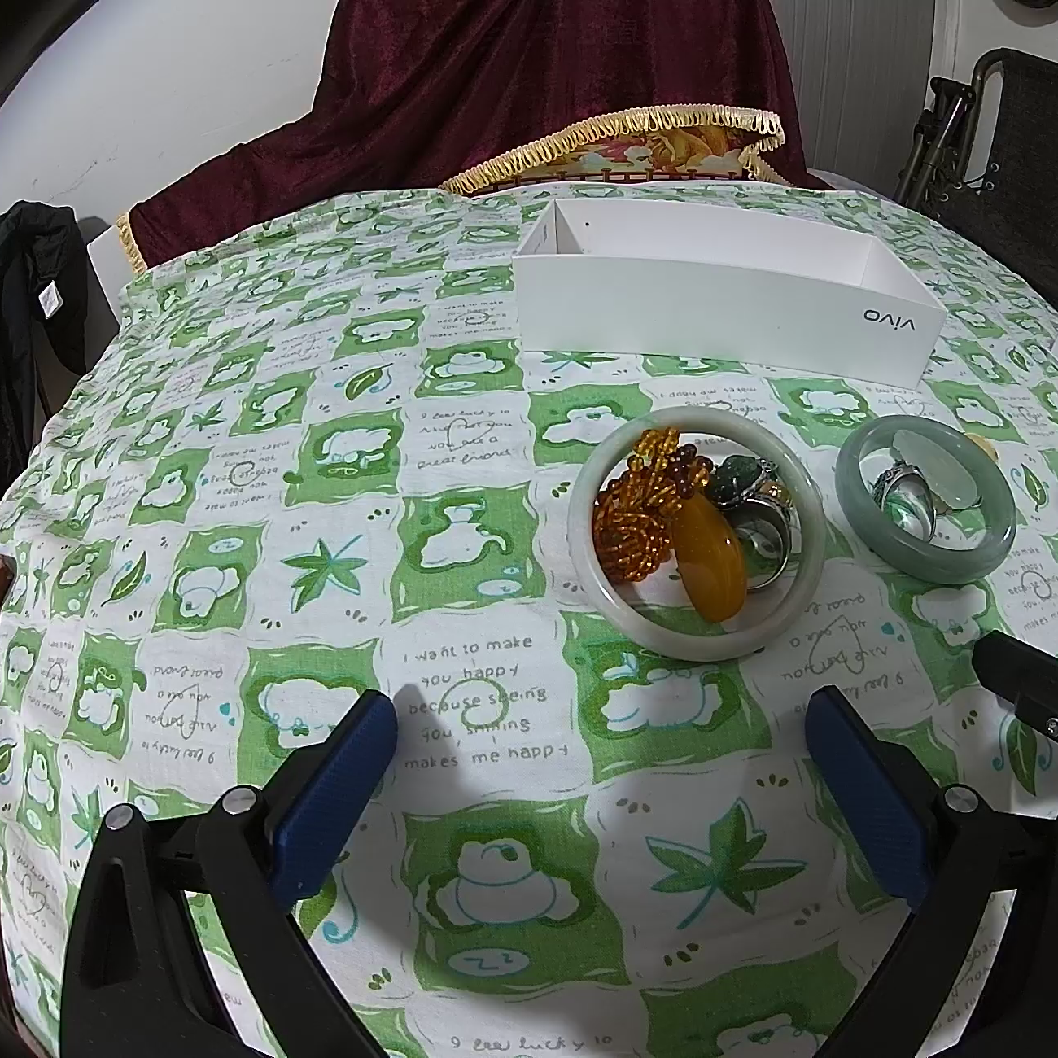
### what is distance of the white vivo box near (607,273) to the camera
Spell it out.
seventeen centimetres

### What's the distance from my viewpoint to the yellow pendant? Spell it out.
twelve centimetres

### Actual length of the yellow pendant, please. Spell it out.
three centimetres

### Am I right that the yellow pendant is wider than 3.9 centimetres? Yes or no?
no

